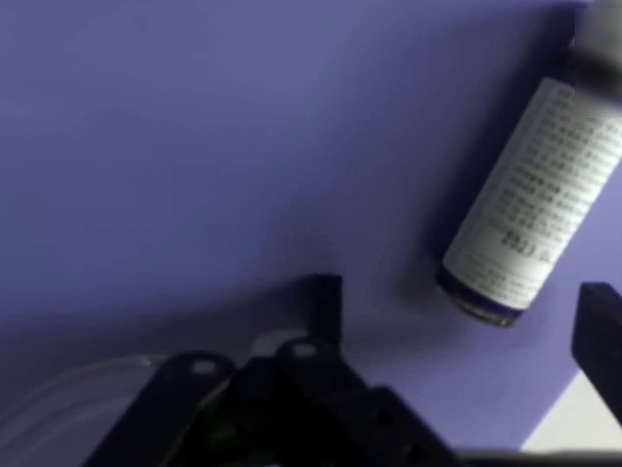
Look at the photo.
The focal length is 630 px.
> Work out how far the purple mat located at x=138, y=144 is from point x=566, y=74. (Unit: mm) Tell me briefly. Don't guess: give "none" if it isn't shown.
Somewhere around 99mm.
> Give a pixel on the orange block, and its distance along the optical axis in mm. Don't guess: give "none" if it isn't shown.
none
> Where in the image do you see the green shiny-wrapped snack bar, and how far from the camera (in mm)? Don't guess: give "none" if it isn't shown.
none
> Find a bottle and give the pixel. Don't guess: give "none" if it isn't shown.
x=538, y=187
